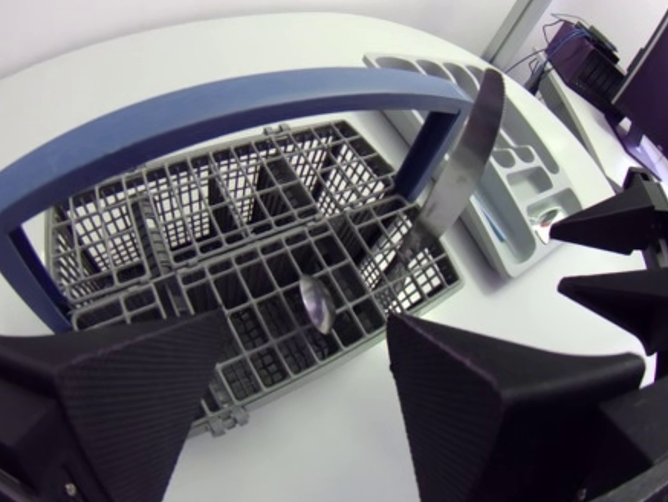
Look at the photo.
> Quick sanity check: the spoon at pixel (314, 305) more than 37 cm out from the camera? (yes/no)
No.
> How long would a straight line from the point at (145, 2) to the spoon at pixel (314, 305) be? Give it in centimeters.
57.7 cm.
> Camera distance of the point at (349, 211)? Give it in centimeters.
20.0 cm.
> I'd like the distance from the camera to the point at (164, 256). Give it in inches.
6.3 in.
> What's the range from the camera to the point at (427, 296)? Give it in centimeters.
20.1 cm.
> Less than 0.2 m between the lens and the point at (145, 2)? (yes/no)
No.
